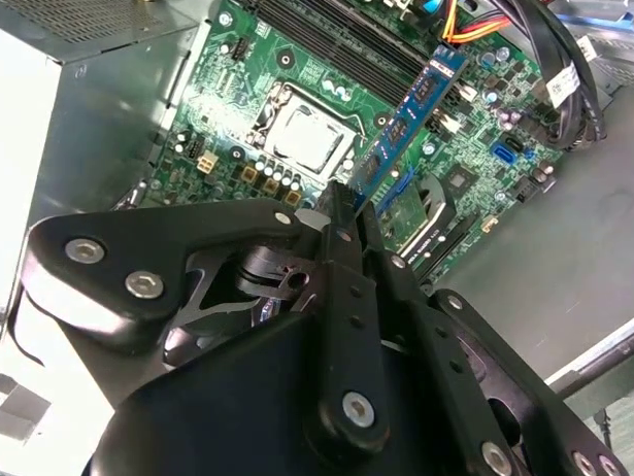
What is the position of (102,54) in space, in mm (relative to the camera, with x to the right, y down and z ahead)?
(-84, -72, 158)

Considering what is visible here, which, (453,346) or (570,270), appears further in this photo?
(570,270)

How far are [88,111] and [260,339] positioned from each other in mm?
146

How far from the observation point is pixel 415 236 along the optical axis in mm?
244

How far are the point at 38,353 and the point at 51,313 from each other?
1.2 cm

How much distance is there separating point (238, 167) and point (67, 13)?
0.149 meters

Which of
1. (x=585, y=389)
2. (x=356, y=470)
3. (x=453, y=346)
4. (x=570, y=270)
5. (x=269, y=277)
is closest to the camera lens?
(x=356, y=470)

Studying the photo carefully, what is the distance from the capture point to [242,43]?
0.832ft

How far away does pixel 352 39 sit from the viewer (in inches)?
9.87

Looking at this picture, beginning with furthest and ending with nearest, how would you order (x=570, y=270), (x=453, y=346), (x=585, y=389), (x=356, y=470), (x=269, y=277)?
1. (x=570, y=270)
2. (x=585, y=389)
3. (x=269, y=277)
4. (x=453, y=346)
5. (x=356, y=470)

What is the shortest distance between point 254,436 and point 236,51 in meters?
0.247

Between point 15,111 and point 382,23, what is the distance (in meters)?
0.197

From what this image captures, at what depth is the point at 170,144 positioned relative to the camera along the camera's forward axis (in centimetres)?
29.7

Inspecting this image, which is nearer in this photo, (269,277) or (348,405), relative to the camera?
(348,405)

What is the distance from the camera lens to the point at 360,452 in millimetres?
61

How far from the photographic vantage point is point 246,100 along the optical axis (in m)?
0.277

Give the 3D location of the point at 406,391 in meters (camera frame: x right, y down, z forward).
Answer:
(0.019, 0.032, 0.084)

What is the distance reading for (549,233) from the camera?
264 mm

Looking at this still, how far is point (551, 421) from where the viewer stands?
0.090 m

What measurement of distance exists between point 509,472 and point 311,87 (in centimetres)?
24.8

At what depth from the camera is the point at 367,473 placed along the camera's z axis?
63 mm

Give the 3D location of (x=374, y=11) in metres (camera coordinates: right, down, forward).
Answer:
(0.034, -0.135, 0.241)
